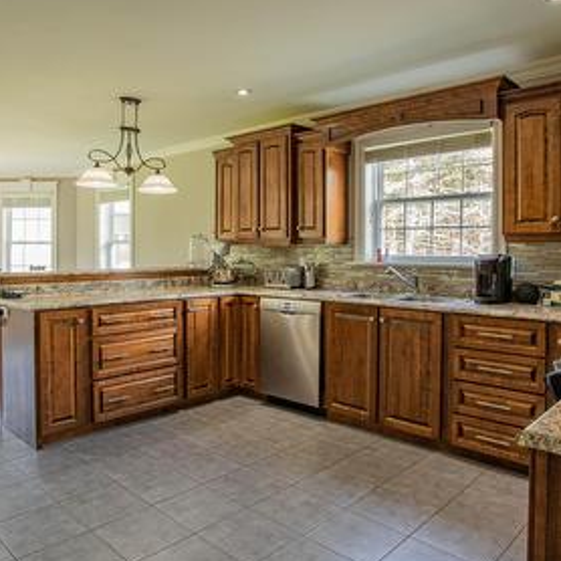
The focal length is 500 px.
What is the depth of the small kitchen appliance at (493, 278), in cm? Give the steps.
Edge pixels: (494, 254), (494, 303)
Real size ≈ 32.1 cm
Size in pixels = 303 − 254 = 49 px
Distance from the camera = focal length × real size / size in pixels = 500 × 32.1 / 49 = 327.6 cm
